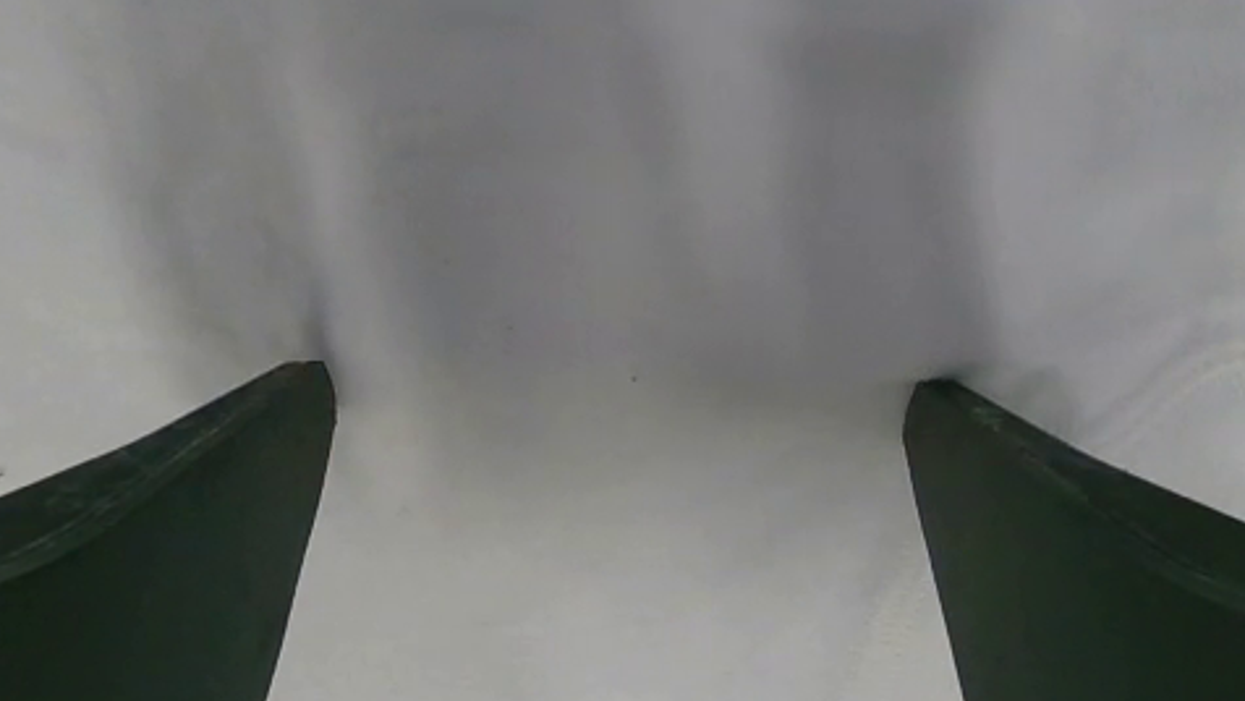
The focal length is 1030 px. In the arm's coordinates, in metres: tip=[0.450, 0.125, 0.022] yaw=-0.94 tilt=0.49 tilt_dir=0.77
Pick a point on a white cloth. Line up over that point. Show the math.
White cloth: pixel (655, 53)
Where the gripper would land: (615, 384)
Error right in the image ~ 0.005 m
Error up in the image ~ 0.049 m
Image right, in the arm's axes = (cos(yaw), sin(yaw)) = (cos(-0.94), sin(-0.94)) = (0.590, -0.808)
Image up, in the arm's axes = (-sin(yaw), cos(yaw)) = (0.808, 0.590)
Move = error right * image right + error up * image up = 0.005 * (0.590, -0.808) + 0.049 * (0.808, 0.590) = (0.043, 0.025) m
New position = tip + move = (0.450, 0.125) + (0.043, 0.025) = (0.493, 0.150) m
Distance to move = sqrt(0.043**2 + 0.025**2) = 0.050 m
Already lined up (within 0.02 m)? 0.050 >= 0.02, so no
